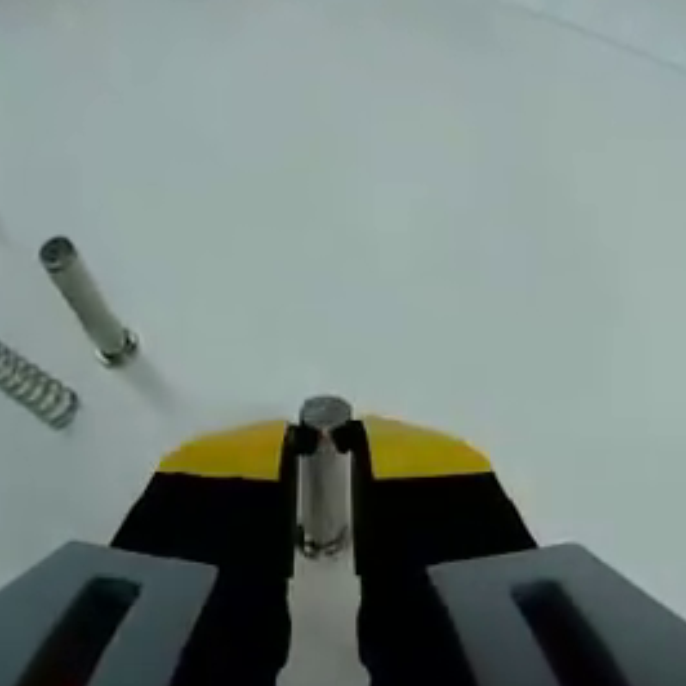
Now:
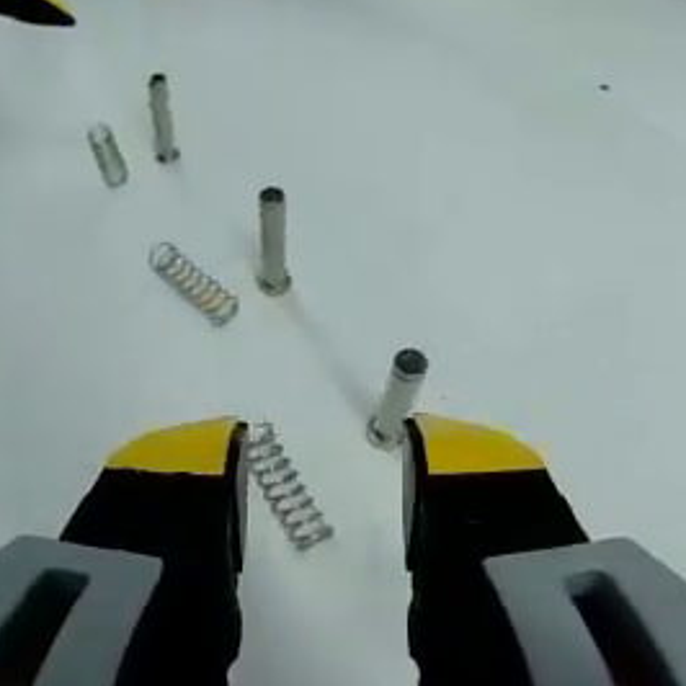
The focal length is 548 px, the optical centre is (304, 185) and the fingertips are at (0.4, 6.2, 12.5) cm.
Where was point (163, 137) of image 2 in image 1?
out of view
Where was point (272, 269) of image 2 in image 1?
[104, 337]
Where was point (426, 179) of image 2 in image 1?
[289, 149]
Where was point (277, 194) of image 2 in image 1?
[66, 247]
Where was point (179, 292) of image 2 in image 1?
[7, 392]
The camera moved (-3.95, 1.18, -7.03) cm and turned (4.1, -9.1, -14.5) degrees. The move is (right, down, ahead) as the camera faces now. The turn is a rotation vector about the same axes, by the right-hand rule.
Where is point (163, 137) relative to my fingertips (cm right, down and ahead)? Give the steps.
Same point in image 1: out of view, so can't triangulate
Depth by eye ≈ 32.9 cm
Right of the camera ≈ -8.7 cm
Down from the camera ≈ -2.9 cm
Offset = (right, down, depth) - fingertips = (-8.7, -2.9, 32.9) - (0.4, 6.2, 12.5) = (-9.1, -9.1, 20.4) cm
Between the fingers? no
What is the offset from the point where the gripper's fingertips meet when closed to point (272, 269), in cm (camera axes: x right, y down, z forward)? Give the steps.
Same point in image 1: (104, 337)
Lens distortion: too large to triangulate
Depth by eye ≈ 25.3 cm
Right of the camera = (x - centre x) · depth / focal length = (272 - 304) · 25.3 / 548 = -1.5 cm
Down from the camera = (y - centre y) · depth / focal length = (269 - 185) · 25.3 / 548 = 3.9 cm
Offset = (right, down, depth) - fingertips = (-1.5, 3.9, 25.3) - (0.4, 6.2, 12.5) = (-1.9, -2.3, 12.8) cm
Between the fingers? no
